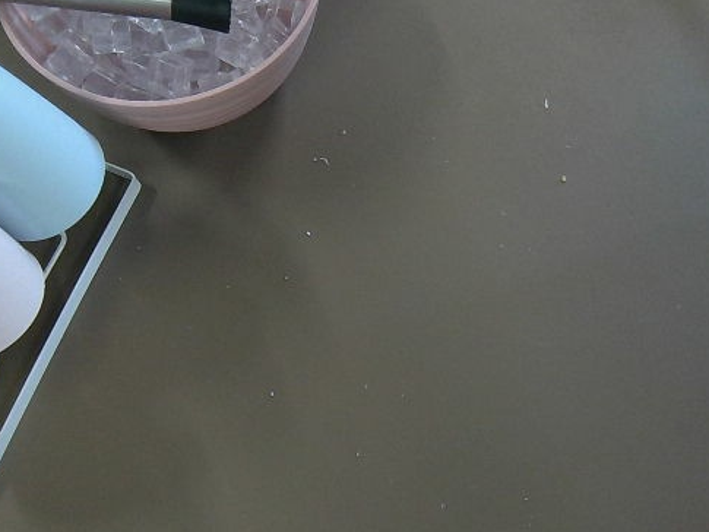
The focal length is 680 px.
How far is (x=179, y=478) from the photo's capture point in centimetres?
41.1

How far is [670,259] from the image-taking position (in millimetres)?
456

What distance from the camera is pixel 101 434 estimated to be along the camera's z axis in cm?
41.9

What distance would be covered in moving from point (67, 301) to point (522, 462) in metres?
0.30

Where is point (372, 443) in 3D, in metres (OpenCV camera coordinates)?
(0.011, 0.110, 0.418)

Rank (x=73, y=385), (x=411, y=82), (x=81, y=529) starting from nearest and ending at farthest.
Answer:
(x=81, y=529), (x=73, y=385), (x=411, y=82)

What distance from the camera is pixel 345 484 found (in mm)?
410

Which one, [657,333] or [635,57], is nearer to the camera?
[657,333]

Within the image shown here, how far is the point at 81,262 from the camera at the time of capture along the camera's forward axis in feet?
1.48

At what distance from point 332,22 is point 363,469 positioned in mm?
321

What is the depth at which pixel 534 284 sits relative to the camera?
45.0cm

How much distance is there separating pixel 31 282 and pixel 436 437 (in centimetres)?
24.9

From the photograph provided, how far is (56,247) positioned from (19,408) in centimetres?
10.6

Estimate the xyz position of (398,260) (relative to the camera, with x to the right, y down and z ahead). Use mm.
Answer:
(29, -3, 455)

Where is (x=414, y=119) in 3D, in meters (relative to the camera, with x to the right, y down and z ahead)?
(0.042, -0.104, 0.486)

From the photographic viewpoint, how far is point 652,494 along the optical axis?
40.9cm

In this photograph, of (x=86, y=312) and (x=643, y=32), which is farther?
(x=643, y=32)

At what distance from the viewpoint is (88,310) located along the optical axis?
1.454 ft

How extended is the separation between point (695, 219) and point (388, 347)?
0.23 meters

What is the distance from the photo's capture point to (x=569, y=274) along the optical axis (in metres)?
0.45

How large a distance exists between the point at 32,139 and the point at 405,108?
253 millimetres

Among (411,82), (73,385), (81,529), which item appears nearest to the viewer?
(81,529)

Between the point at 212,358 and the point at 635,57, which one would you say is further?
the point at 635,57
